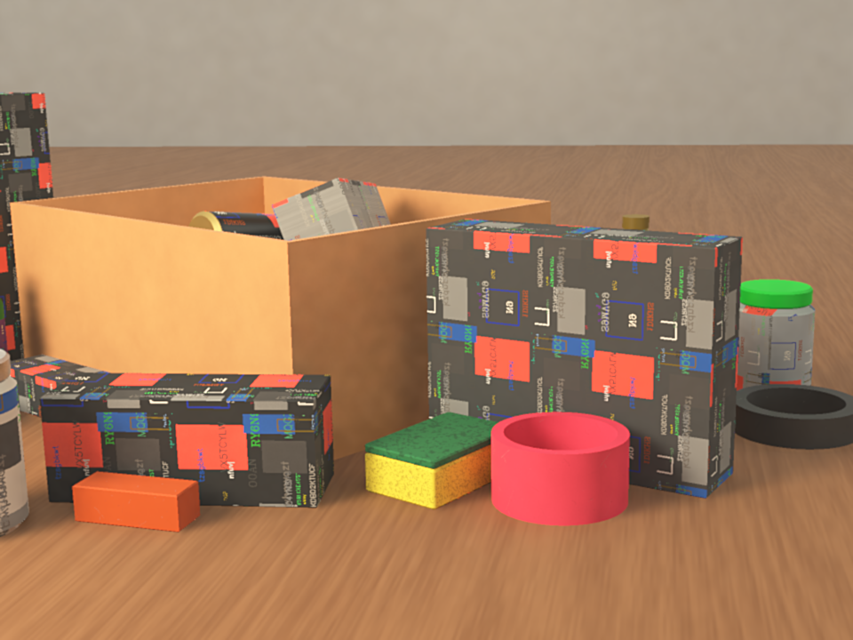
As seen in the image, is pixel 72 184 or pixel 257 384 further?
pixel 72 184

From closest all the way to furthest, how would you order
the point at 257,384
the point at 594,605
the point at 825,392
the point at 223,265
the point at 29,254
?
the point at 594,605
the point at 257,384
the point at 223,265
the point at 825,392
the point at 29,254

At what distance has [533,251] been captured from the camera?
32.86 inches

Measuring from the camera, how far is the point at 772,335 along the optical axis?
1000 mm

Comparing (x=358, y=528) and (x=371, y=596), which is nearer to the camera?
(x=371, y=596)

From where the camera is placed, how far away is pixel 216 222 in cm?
105.5

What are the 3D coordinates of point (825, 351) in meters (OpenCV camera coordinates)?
(0.402, 0.032, 1.191)

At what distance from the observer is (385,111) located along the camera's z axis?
13.550ft

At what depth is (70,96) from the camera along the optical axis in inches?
171.05

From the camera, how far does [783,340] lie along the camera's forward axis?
1000mm

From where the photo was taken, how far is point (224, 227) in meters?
1.057

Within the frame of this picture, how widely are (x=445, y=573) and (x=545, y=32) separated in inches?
137.03

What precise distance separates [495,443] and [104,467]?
26.6cm

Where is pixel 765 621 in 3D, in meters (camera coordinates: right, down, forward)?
(0.179, 0.160, 0.627)

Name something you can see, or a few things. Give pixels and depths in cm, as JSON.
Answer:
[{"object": "box", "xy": [593, 336], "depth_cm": 82.3}]

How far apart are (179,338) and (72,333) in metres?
0.169

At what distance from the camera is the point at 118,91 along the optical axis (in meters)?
4.304

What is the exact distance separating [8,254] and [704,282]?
66.7cm
